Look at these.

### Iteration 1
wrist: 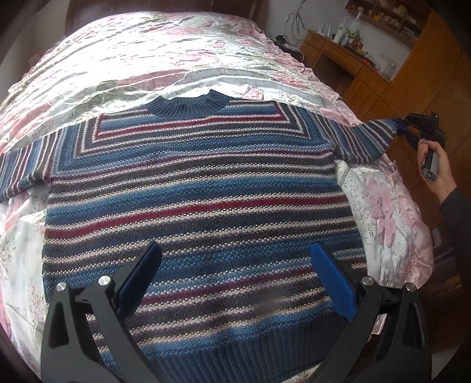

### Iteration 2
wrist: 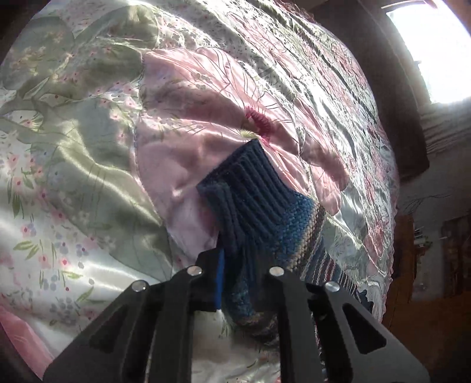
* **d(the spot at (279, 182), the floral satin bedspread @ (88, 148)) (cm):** 14.3
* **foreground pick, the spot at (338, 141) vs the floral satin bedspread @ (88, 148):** floral satin bedspread @ (88, 148)
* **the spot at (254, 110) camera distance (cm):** 16.7
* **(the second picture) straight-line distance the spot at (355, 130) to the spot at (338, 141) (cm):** 30.2
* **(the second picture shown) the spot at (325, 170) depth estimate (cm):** 27.0
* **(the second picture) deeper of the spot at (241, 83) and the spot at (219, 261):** spot at (241, 83)
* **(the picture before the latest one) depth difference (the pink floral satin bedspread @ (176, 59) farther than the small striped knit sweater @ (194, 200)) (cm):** 25.5
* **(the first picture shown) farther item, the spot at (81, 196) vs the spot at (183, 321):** spot at (81, 196)
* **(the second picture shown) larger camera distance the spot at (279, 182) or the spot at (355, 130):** spot at (355, 130)
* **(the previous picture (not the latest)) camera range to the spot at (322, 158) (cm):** 32.2
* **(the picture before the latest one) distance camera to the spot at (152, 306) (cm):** 15.5
